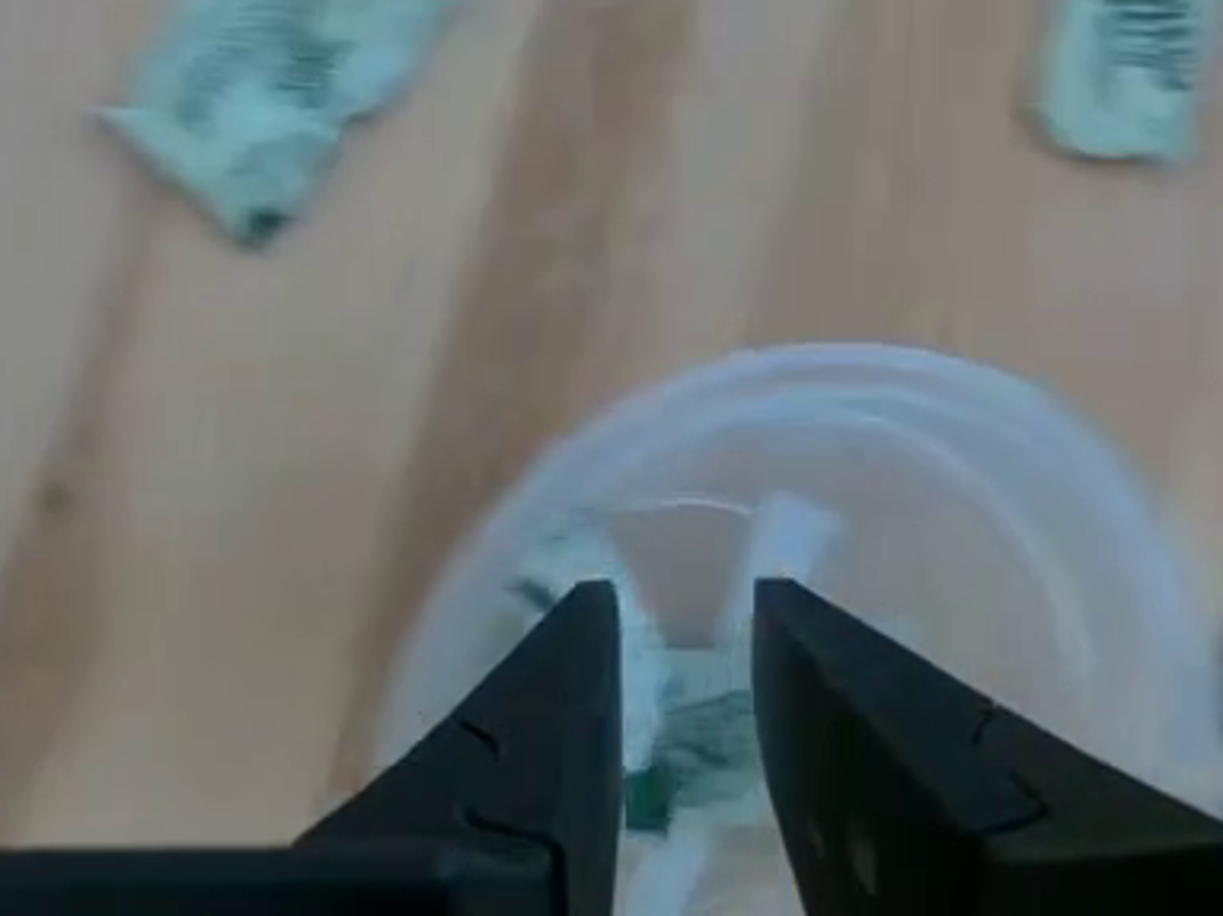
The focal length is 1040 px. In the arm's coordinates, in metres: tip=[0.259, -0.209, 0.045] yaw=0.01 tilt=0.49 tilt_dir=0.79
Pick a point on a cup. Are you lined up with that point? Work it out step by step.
Cup: at (956, 422)
Spot straight below the gripper: (546, 561)
Error right in the image ~ 0.068 m
Error up in the image ~ 0.019 m
Image right, in the arm's axes = (cos(yaw), sin(yaw)) = (cos(0.01), sin(0.01)) = (1.000, 0.010)
Image up, in the arm's axes = (-sin(yaw), cos(yaw)) = (-0.010, 1.000)
Move = error right * image right + error up * image up = 0.068 * (1.000, 0.010) + 0.019 * (-0.010, 1.000) = (0.068, 0.020) m
Target = tip + move = (0.259, -0.209) + (0.068, 0.020) = (0.327, -0.189) m
Distance to move = sqrt(0.068**2 + 0.020**2) = 0.071 m
Lined up (within 0.02 m)? 0.071 >= 0.02, so no
